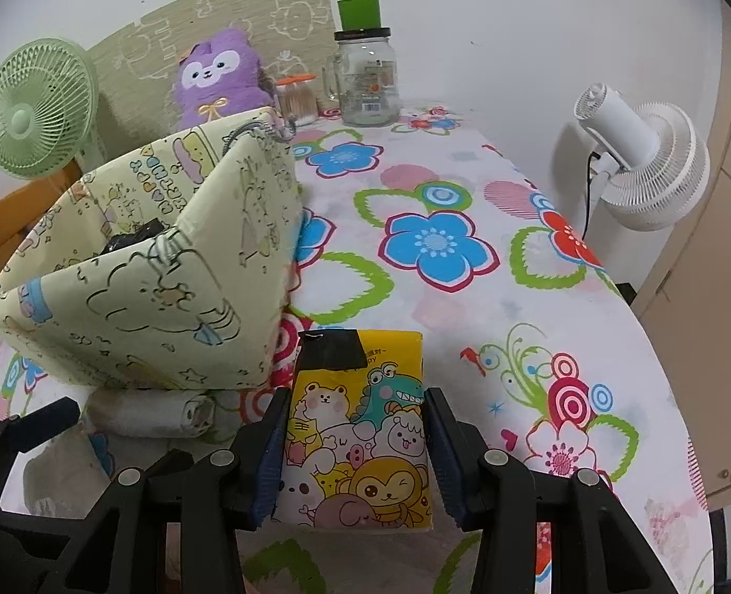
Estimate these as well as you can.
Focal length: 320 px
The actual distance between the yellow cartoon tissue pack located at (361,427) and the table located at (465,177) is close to twenty-six centimetres.
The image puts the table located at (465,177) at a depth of twenty-eight centimetres.
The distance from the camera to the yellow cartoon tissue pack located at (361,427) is nine centimetres.
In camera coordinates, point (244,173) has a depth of thirteen centimetres.
